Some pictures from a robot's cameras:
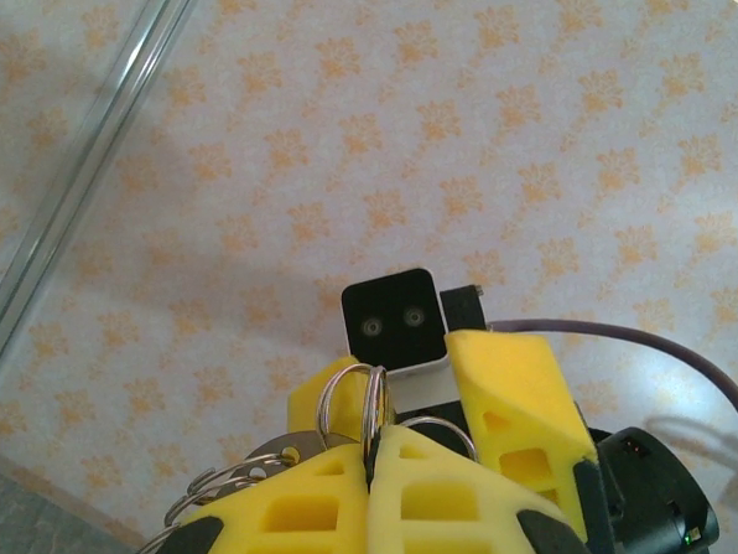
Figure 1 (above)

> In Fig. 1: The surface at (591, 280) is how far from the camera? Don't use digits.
Sixty-one centimetres
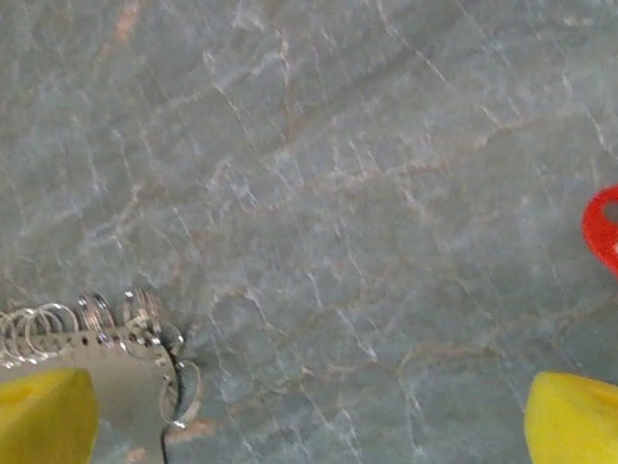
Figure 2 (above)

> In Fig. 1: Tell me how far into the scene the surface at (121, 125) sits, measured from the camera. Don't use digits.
Fifty-nine centimetres
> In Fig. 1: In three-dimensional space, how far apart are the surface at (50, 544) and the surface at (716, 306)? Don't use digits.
Eighty-five centimetres
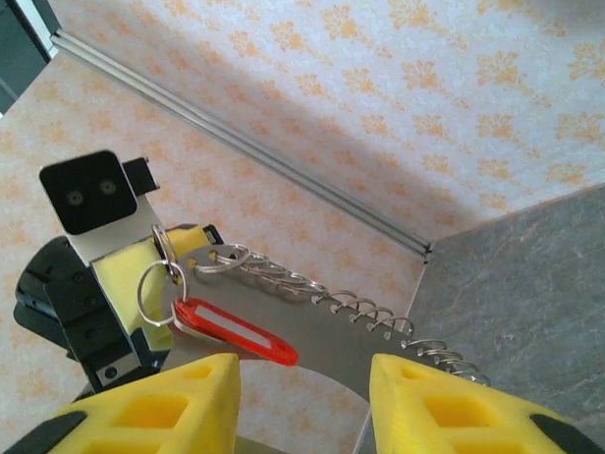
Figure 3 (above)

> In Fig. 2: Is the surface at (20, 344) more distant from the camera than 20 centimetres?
Yes
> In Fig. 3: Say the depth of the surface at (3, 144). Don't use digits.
Seventy-six centimetres
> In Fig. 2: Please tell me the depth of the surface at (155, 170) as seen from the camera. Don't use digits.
Twenty-two centimetres
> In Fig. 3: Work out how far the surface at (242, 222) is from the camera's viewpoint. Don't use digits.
Eighty-five centimetres
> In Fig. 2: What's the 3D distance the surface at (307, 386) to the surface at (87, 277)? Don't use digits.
Twelve centimetres
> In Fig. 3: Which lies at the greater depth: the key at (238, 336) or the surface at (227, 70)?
The surface at (227, 70)
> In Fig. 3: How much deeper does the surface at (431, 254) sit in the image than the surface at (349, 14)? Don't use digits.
Thirty-nine centimetres
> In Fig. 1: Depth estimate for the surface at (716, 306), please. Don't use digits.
Sixty-one centimetres
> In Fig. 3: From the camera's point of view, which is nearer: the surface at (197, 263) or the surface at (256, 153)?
The surface at (197, 263)
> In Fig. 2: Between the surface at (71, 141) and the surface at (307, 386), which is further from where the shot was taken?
The surface at (71, 141)
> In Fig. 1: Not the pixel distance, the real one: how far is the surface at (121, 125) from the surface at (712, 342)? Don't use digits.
Seventy-nine centimetres
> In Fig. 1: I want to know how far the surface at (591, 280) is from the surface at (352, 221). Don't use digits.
Thirty-one centimetres
